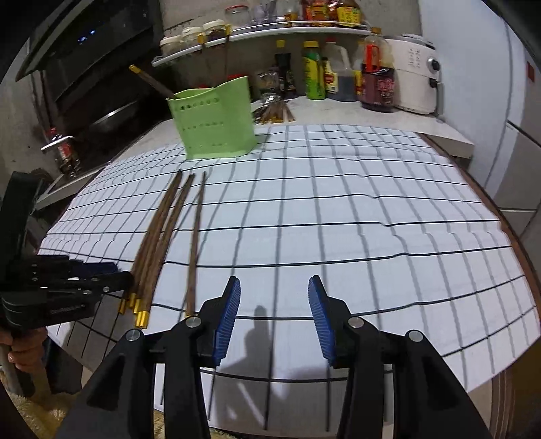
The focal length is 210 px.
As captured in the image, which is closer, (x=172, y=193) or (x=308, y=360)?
(x=308, y=360)

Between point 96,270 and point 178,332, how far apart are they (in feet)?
0.568

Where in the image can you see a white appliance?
(416, 80)

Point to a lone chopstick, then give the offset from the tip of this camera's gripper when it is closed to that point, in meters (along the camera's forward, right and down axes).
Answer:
(195, 243), offset (0.079, -0.083, -0.023)

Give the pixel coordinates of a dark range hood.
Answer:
(84, 44)

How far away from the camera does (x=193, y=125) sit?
0.316 meters

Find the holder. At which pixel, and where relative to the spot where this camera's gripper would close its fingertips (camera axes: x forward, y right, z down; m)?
(212, 122), offset (0.174, -0.102, -0.218)

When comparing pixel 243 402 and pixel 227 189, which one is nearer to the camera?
pixel 243 402

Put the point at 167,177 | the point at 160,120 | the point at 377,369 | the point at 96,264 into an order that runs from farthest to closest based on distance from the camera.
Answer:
the point at 160,120 > the point at 167,177 > the point at 96,264 > the point at 377,369

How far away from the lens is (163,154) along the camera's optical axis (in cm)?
42.6

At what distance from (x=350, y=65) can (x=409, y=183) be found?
0.595 meters

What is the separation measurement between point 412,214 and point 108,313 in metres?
0.352

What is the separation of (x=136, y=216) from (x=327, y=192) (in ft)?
0.892

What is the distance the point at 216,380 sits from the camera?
4.56 inches

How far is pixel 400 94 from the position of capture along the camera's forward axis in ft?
1.618

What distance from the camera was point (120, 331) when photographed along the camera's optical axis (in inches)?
5.57

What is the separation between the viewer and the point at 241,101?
29.4 cm

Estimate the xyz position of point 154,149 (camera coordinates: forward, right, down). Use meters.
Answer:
(0.491, -0.338, -0.232)

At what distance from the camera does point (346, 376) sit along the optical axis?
0.354 ft

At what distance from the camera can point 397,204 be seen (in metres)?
0.213

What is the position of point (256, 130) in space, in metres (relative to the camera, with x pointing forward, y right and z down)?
(0.435, -0.039, -0.229)
